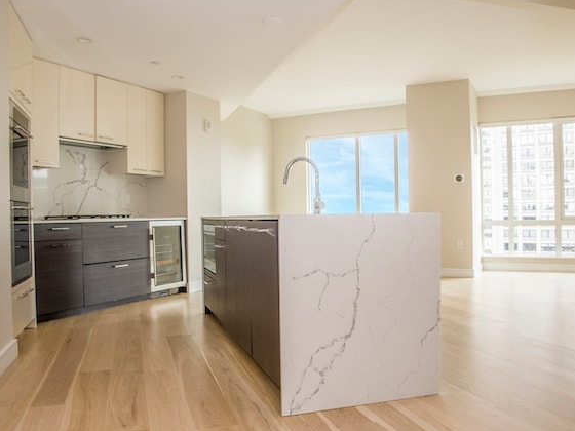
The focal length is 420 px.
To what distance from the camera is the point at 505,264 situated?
595 cm

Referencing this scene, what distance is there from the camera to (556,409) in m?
1.67

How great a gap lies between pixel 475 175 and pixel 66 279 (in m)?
5.01

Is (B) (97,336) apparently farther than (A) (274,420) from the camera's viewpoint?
Yes

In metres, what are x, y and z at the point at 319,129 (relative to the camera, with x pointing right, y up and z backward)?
(0.54, 1.43, -7.02)

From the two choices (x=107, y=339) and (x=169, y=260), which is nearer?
(x=107, y=339)

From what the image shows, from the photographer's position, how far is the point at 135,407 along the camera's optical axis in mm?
1761

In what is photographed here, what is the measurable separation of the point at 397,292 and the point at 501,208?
5031 millimetres

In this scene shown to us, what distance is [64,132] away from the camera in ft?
12.3

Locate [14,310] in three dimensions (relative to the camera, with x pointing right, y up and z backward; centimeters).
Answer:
(-170, -59, -266)

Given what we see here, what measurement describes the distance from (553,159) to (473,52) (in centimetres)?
245

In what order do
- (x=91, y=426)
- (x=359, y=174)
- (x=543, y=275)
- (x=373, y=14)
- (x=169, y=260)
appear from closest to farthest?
(x=91, y=426) → (x=373, y=14) → (x=169, y=260) → (x=543, y=275) → (x=359, y=174)

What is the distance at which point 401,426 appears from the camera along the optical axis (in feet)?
5.12

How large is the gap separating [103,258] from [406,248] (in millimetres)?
2895

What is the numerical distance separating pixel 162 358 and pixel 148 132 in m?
2.84

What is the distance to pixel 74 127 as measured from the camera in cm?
383

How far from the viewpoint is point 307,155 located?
7.19 m

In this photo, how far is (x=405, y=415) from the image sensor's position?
1652 millimetres

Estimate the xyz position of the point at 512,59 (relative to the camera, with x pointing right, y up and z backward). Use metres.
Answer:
(2.51, 1.74, -4.66)

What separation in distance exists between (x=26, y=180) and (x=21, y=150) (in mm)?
220

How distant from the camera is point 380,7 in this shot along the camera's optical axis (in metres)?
3.41

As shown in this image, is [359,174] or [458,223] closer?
[458,223]

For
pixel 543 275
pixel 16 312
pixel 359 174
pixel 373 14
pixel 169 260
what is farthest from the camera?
pixel 359 174
